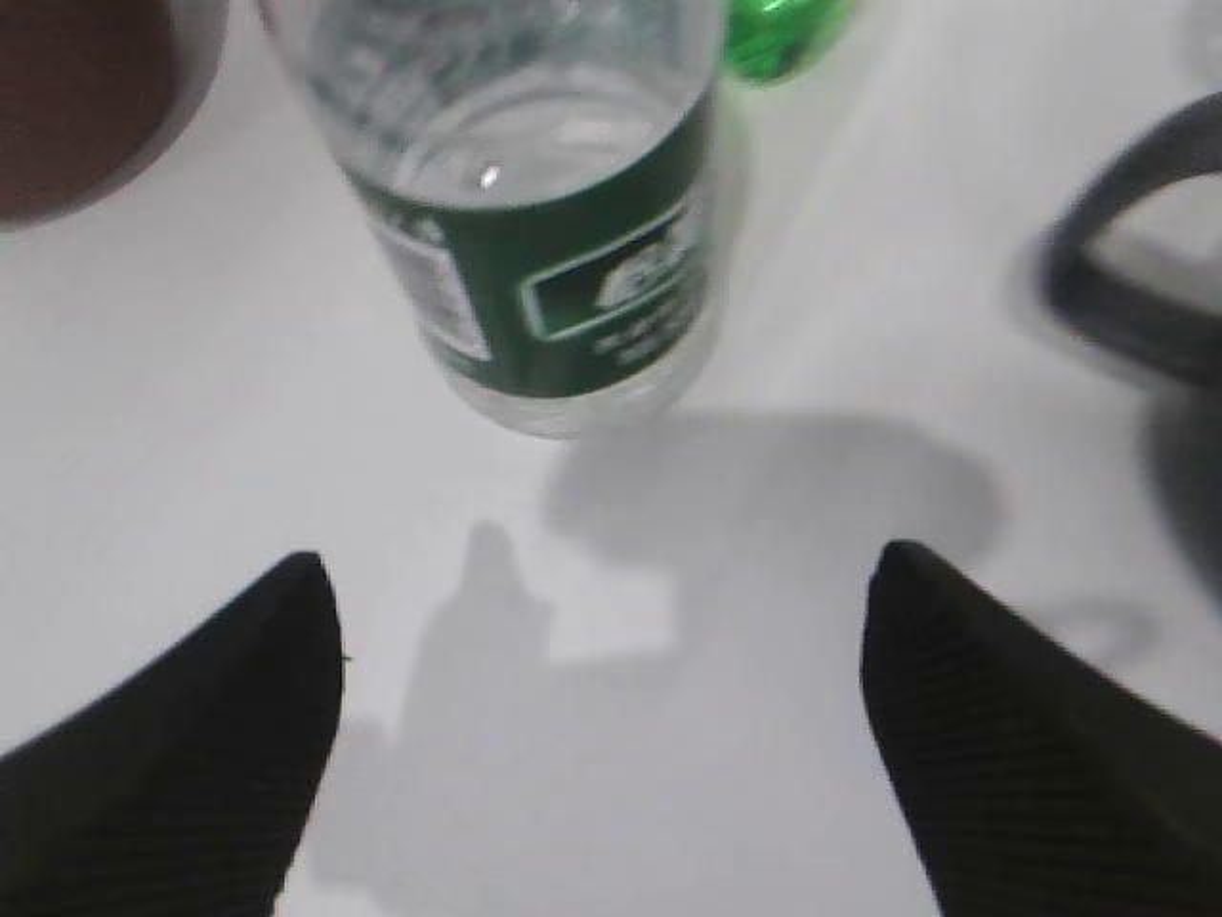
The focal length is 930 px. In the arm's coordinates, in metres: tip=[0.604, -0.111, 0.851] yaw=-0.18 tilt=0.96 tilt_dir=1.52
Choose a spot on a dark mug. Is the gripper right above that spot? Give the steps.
Dark mug: at (1138, 323)
Spot straight below the gripper: (628, 663)
Error right in the picture ≈ 0.085 m
Error up in the picture ≈ 0.051 m
Picture right, in the arm's axes = (cos(yaw), sin(yaw)) = (cos(-0.18), sin(-0.18)) = (0.984, -0.179)
Picture up, in the arm's axes = (-sin(yaw), cos(yaw)) = (0.179, 0.984)
Move = error right · picture right + error up · picture up = 0.085 · (0.984, -0.179) + 0.051 · (0.179, 0.984) = (0.093, 0.035) m
Goal = tip + move = (0.604, -0.111) + (0.093, 0.035) = (0.697, -0.076) m
Length of the move = √(0.093² + 0.035²) = 0.099 m
Lined up (within 0.02 m)? 0.099 ≥ 0.02, so no
